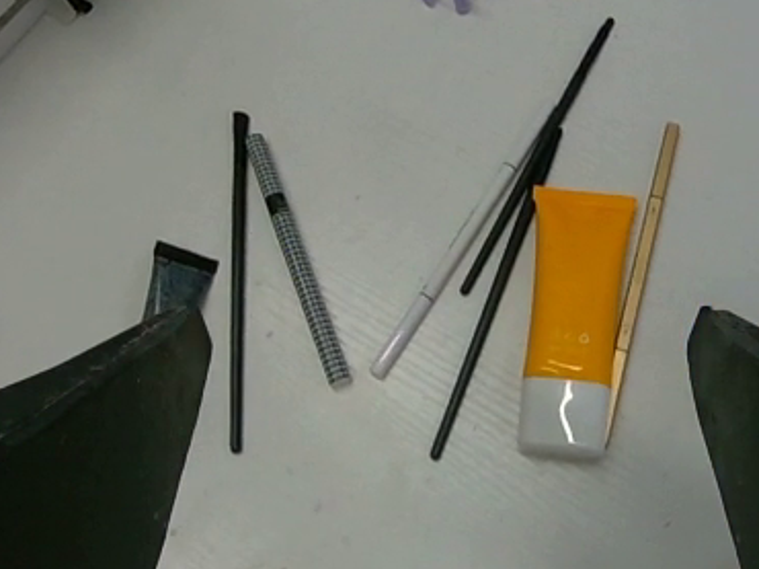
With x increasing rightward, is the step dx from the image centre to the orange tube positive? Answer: yes
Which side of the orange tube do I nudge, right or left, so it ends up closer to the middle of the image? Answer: right
